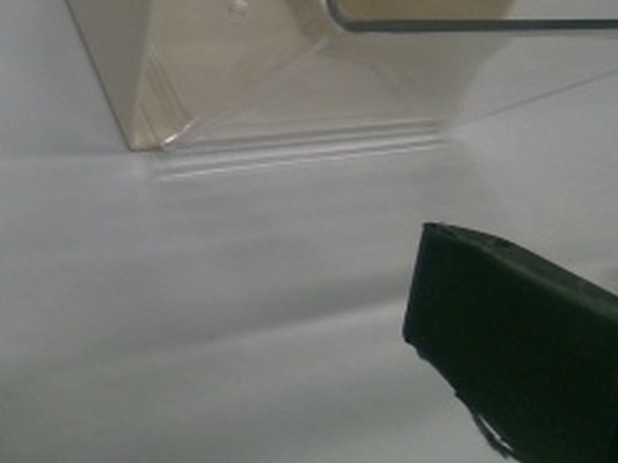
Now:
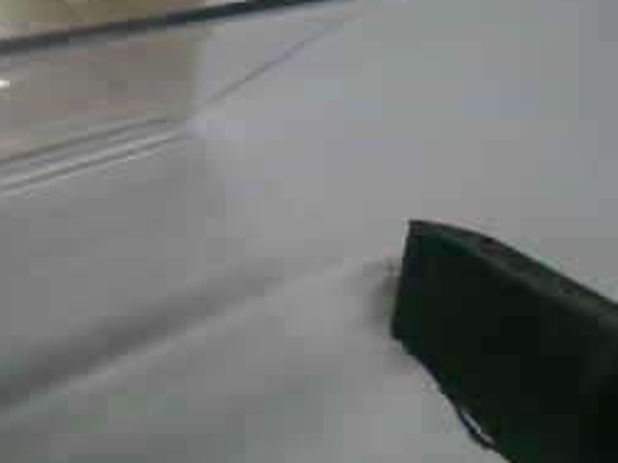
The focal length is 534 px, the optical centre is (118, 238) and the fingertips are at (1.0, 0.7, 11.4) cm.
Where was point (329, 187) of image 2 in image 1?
[577, 200]
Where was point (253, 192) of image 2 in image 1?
[511, 194]
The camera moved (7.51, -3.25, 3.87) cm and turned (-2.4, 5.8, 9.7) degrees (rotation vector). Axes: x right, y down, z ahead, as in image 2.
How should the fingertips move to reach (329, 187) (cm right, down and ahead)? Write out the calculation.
Same point in image 1: (577, 200)
Lens distortion: small
With the camera's turn undone = (577, 200) rotated by (2.4, -5.8, -9.7) degrees = (480, 114)
Parallax in x = 480 - 329 = 151 px
Pixels from centre = 480 - 118 = 362 px
Depth = (focal length × move right - pixels from centre × move ahead) / parallax = (534 × 7.51 - 362 × 3.87) / 151 = (4010.34 - 1400.94) / 151 = 2609.4 / 151 = 17.3 cm
Right of the camera = (x - centre x) × depth / focal length = (329 - 118) × 17.3 / 534 = 6.8 cm
Down from the camera = (y - centre y) × depth / focal length = (187 - 238) × 17.3 / 534 = -1.7 cm
Offset = (right, down, depth) - fingertips = (6.8, -1.7, 17.3) - (1.0, 0.7, 11.4) = (5.8, -2.4, 5.9) cm
If I closed now, would that point be between the fingertips? no
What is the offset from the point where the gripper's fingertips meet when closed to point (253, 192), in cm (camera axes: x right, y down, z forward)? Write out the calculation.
Same point in image 1: (511, 194)
Lens distortion: small
With the camera's turn undone = (511, 194) rotated by (2.4, -5.8, -9.7) degrees = (422, 117)
Parallax in x = 422 - 253 = 169 px
Pixels from centre = 422 - 118 = 304 px
Depth = (focal length × move right - pixels from centre × move ahead) / parallax = (534 × 7.51 - 304 × 3.87) / 169 = (4010.34 - 1176.48) / 169 = 2833.86 / 169 = 16.8 cm
Right of the camera = (x - centre x) × depth / focal length = (253 - 118) × 16.8 / 534 = 4.2 cm
Down from the camera = (y - centre y) × depth / focal length = (192 - 238) × 16.8 / 534 = -1.4 cm
Offset = (right, down, depth) - fingertips = (4.2, -1.4, 16.8) - (1.0, 0.7, 11.4) = (3.2, -2.1, 5.4) cm
If I closed now, would that point be between the fingertips? no
